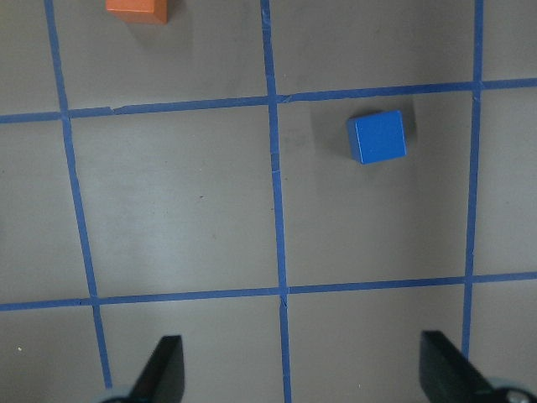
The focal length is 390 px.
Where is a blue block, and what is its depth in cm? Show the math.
Location: (375, 134)
Opposite edges: (373, 115), (380, 160)
Size in pixels = sqrt((380 - 373)^2 + (160 - 115)^2) = 46 px
Actual size: about 4.8 cm
Depth = focal length * actual size / size in pixels = 390 * 4.8 / 46 = 40.7 cm
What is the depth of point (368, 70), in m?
0.449
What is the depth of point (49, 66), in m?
0.450
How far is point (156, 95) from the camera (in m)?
0.456
